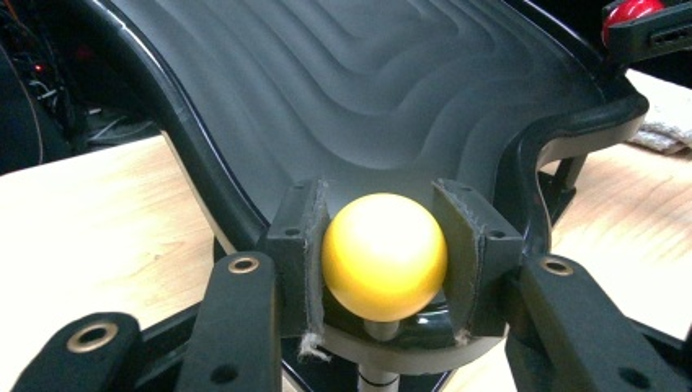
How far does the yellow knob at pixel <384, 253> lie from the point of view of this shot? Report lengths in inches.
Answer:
About 3.1 in
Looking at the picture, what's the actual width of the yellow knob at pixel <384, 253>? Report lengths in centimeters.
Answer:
About 3.1 cm
